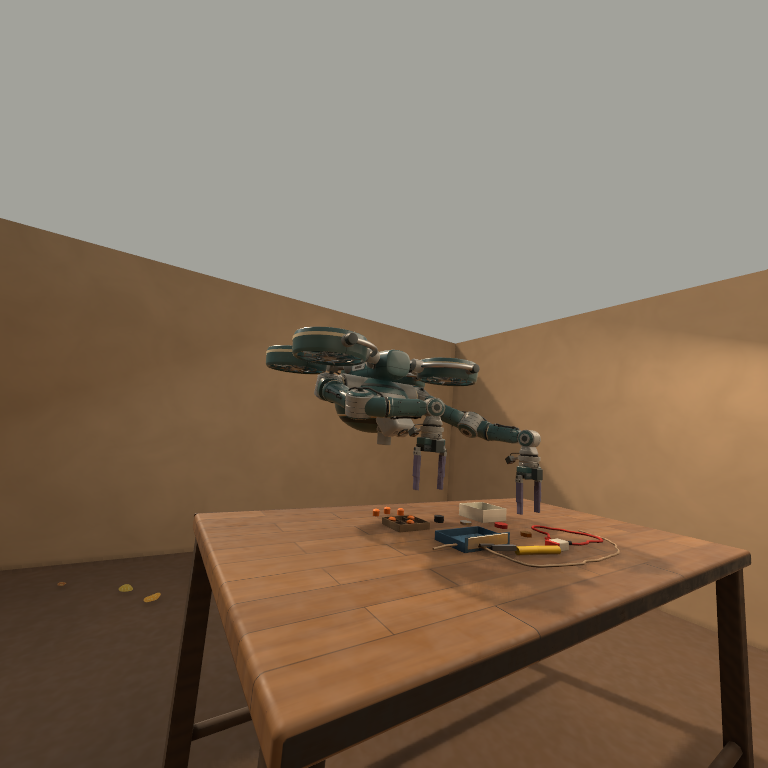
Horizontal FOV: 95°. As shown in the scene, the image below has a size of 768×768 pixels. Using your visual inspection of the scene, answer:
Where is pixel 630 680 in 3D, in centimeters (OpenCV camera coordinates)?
(117.5, 141.4, 167.4)

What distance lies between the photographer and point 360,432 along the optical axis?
12.287ft

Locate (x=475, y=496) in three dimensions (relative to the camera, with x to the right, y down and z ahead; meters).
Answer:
(1.034, 1.271, 3.967)

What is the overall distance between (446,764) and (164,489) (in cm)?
254.8

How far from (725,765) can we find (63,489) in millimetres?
3550

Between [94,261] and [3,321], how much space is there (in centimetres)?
68.6

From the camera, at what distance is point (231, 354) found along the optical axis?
310.5cm

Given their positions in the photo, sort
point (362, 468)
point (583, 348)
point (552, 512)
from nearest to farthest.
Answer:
point (552, 512) < point (583, 348) < point (362, 468)

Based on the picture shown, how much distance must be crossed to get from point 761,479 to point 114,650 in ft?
11.875

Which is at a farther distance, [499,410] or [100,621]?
[499,410]

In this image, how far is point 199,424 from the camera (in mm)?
2930

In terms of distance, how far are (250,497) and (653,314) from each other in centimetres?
365.1

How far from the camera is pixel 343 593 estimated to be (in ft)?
2.085

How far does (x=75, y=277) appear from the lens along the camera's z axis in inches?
101.01

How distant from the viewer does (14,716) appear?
121.7 cm

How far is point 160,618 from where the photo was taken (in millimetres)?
1871

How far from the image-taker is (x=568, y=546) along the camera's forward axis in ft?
3.317

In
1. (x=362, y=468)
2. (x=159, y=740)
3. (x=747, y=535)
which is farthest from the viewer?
(x=362, y=468)

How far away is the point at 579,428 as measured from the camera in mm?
3101

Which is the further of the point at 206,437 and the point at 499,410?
the point at 499,410

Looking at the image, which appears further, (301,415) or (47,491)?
(301,415)

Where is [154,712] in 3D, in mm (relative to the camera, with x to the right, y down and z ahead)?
(-836, 1196, 1279)

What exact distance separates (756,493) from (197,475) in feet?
12.764
